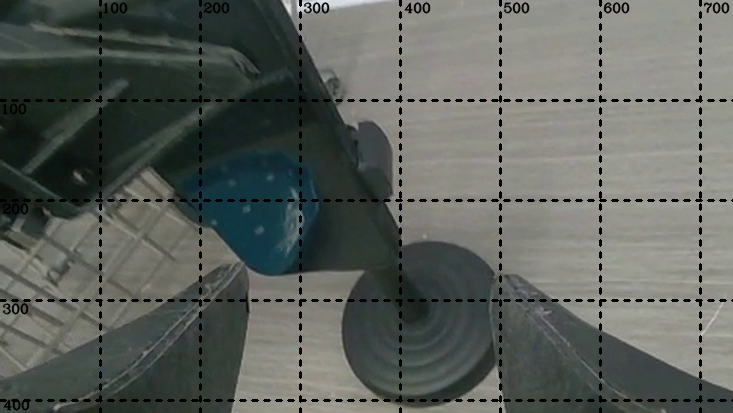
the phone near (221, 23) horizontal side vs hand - Left
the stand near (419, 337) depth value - 38.9 cm
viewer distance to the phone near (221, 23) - 18.0 cm
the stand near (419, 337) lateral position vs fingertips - Right: 2.8 cm
